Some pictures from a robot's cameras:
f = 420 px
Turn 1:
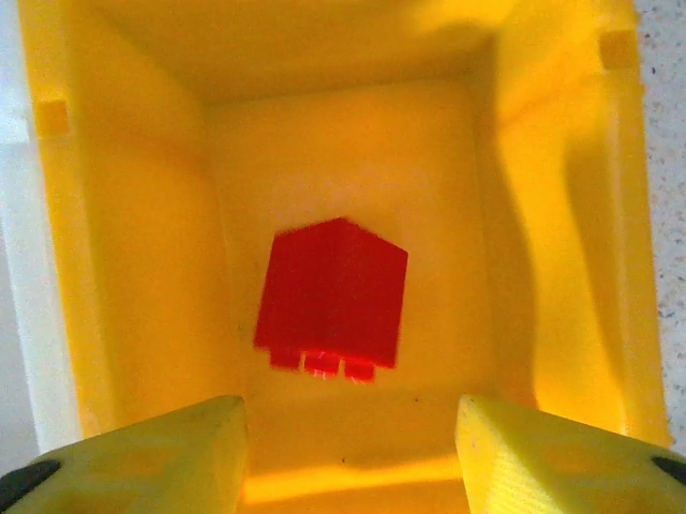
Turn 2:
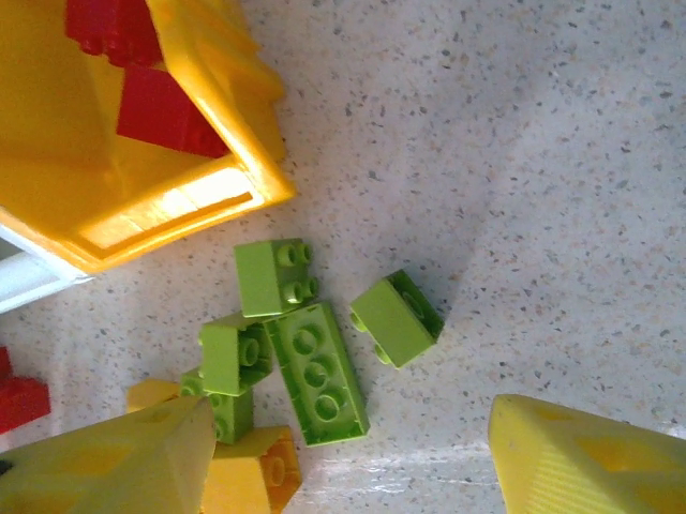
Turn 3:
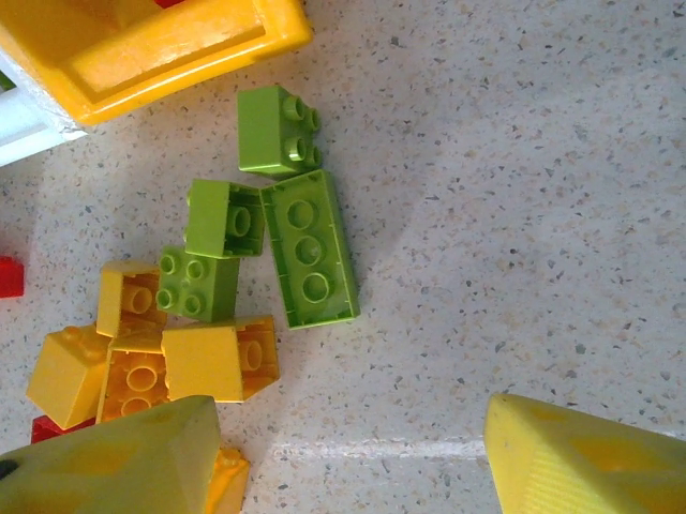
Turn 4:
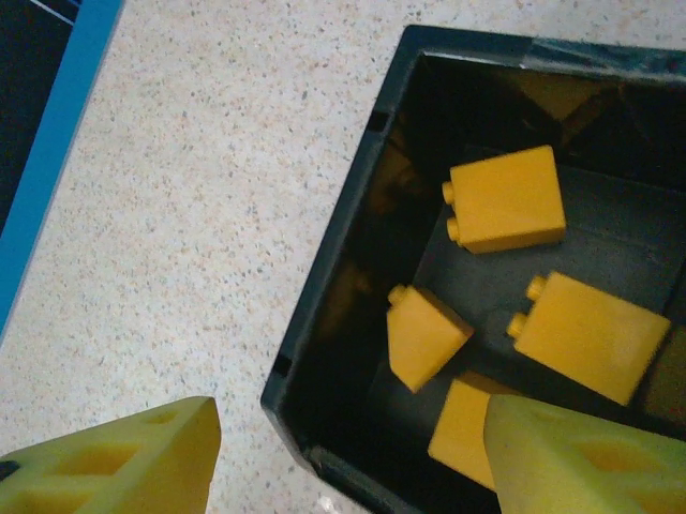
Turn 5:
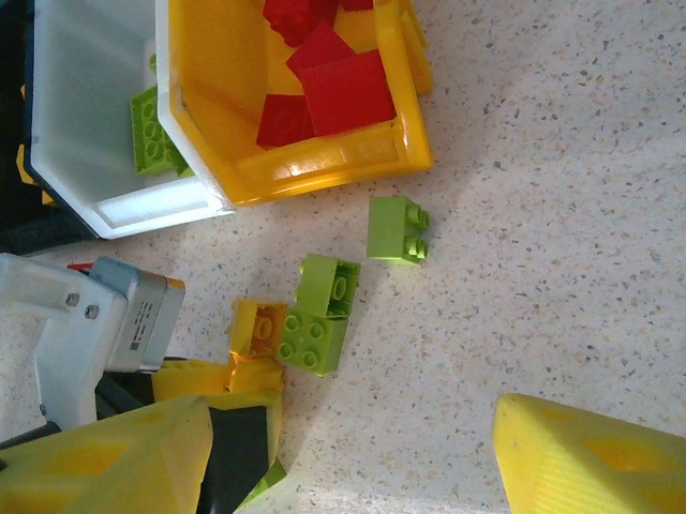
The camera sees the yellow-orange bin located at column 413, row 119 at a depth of 0.189 metres.
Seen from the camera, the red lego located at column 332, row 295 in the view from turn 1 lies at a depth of 0.116 metres.
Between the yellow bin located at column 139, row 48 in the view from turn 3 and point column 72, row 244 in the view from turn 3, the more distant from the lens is point column 72, row 244 in the view from turn 3.
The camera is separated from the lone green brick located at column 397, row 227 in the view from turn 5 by 0.206 metres.
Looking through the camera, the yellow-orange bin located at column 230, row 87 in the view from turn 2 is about 0.152 metres away.
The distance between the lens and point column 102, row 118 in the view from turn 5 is 0.301 metres.
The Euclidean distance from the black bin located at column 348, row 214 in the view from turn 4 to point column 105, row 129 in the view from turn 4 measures 0.303 metres.
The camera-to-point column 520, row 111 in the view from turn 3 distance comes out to 0.161 metres.
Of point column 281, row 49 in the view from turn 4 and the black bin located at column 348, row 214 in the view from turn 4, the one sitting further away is point column 281, row 49 in the view from turn 4.
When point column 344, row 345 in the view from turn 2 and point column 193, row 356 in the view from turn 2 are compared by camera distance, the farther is point column 193, row 356 in the view from turn 2.
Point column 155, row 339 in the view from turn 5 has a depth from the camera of 0.181 metres.
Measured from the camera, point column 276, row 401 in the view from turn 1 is 0.163 metres away.
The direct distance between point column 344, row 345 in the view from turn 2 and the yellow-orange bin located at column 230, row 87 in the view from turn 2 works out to 0.122 metres.
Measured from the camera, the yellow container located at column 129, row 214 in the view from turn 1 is 0.099 metres away.
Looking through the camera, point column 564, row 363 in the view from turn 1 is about 0.105 metres away.
